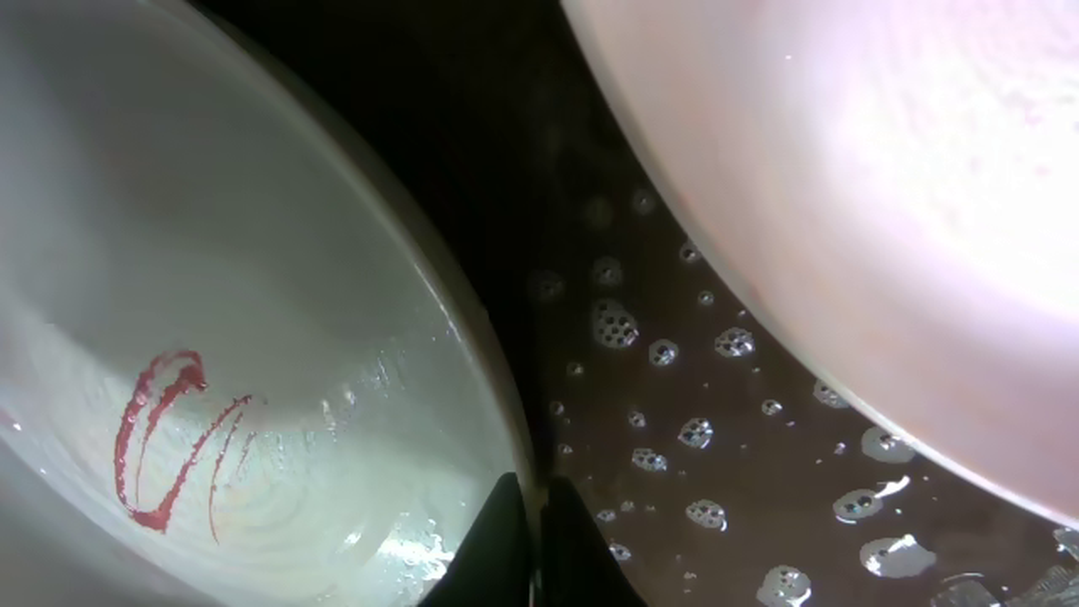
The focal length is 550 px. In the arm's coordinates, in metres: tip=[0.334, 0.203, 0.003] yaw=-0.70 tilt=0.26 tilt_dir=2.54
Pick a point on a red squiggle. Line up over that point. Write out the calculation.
Red squiggle: pixel (154, 518)
Where the gripper would land: (544, 471)
Error right in the picture ≈ -0.100 m
Error up in the picture ≈ -0.038 m
Picture right, in the arm's axes = (cos(yaw), sin(yaw)) = (cos(-0.70), sin(-0.70)) = (0.765, -0.644)
Picture up, in the arm's axes = (-sin(yaw), cos(yaw)) = (0.644, 0.765)
Move = error right × picture right + error up × picture up = -0.100 × (0.765, -0.644) + (-0.038) × (0.644, 0.765) = (-0.101, 0.035) m
New position = tip + move = (0.334, 0.203) + (-0.101, 0.035) = (0.233, 0.238) m
Distance to move = √((-0.101)² + 0.035²) = 0.107 m
Lined up already (within 0.02 m)? 0.107 ≥ 0.02, so no
